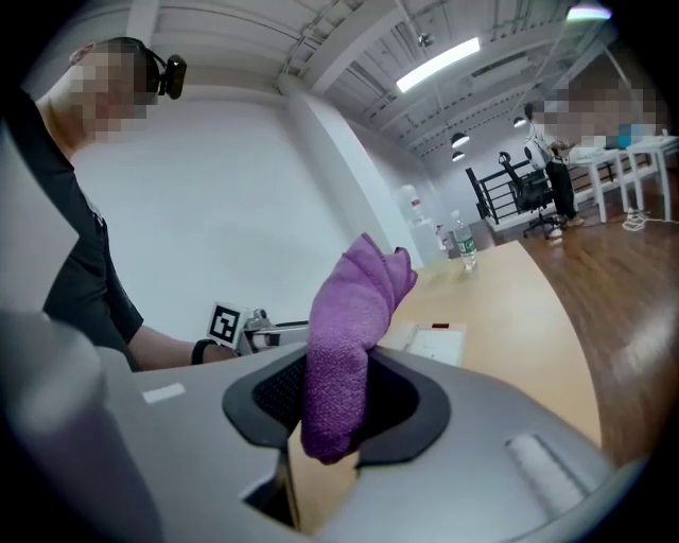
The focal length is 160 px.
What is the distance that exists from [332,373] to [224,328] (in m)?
0.231

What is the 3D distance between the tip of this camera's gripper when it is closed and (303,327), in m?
0.148

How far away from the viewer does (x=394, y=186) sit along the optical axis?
2594 millimetres

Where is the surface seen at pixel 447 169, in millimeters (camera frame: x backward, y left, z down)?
(-4243, -3476, -3228)

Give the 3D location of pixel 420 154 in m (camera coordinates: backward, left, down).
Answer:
(-4.469, -2.682, -3.832)

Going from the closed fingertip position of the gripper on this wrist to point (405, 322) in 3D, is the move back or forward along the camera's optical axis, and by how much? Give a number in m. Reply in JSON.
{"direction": "forward", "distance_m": 0.270}

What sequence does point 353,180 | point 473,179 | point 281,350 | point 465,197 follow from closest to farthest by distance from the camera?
point 281,350 < point 353,180 < point 473,179 < point 465,197

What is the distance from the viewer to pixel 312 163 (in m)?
1.260

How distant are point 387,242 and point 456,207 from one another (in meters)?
5.077

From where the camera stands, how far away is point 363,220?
1273 mm

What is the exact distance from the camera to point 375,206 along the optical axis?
1234 millimetres

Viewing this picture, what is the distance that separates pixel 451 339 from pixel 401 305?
0.332 m

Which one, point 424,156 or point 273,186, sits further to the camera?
point 424,156

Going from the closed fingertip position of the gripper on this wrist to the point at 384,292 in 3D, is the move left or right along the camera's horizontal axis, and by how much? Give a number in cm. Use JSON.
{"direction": "right", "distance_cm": 3.6}

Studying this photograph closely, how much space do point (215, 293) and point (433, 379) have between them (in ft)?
2.765

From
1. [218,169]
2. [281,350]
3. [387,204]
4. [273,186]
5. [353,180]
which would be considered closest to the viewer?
[281,350]

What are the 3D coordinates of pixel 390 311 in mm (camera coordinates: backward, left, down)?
(-104, -34, 30)

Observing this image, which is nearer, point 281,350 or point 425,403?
point 425,403

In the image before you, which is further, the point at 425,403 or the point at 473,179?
the point at 473,179

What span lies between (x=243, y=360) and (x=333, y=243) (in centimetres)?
114.8

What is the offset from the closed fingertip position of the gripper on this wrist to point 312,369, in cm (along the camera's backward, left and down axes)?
(2.7, 0.9, 0.4)

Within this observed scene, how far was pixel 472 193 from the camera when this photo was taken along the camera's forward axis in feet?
13.162

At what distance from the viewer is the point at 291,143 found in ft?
3.779

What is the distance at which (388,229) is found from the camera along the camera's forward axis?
1.282 metres

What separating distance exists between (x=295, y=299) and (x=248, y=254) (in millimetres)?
358

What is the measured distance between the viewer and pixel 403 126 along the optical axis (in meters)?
3.148

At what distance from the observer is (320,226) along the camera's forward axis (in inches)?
45.23
